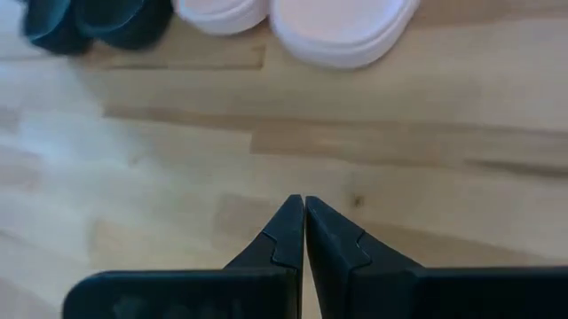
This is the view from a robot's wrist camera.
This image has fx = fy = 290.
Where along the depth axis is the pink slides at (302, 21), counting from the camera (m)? 0.157m
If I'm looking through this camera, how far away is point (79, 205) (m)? 0.260m
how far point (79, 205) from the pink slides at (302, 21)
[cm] 25.1cm
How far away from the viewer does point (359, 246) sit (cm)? 6.7cm
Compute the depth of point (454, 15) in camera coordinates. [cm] 15.4cm
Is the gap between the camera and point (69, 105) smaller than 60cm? Yep
